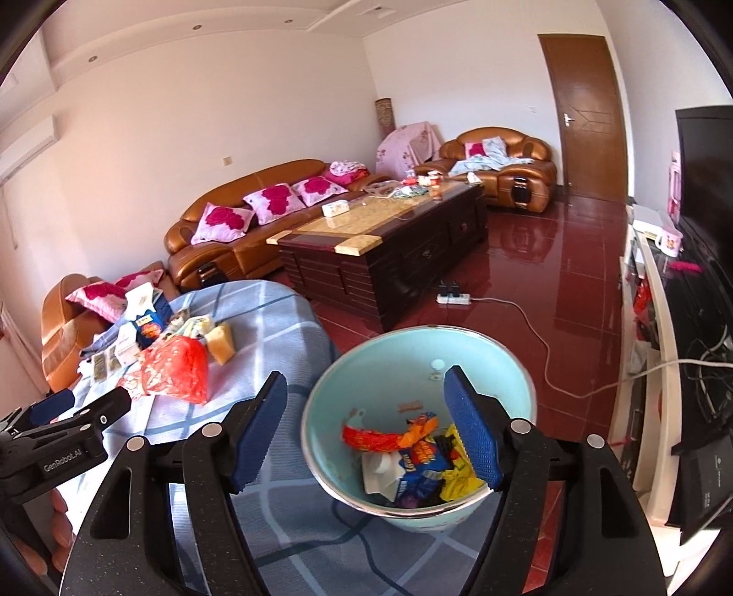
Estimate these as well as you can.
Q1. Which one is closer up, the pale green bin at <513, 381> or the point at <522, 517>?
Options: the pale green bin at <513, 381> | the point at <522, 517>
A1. the point at <522, 517>

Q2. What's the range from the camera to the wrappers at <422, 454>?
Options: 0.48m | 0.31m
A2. 0.31m

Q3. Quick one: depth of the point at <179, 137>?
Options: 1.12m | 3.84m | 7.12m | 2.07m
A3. 2.07m

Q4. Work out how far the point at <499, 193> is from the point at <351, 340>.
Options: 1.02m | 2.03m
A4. 2.03m

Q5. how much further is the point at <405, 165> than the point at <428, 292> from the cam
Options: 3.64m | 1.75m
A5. 1.75m

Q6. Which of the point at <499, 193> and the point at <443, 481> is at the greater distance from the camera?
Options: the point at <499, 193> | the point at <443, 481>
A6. the point at <499, 193>

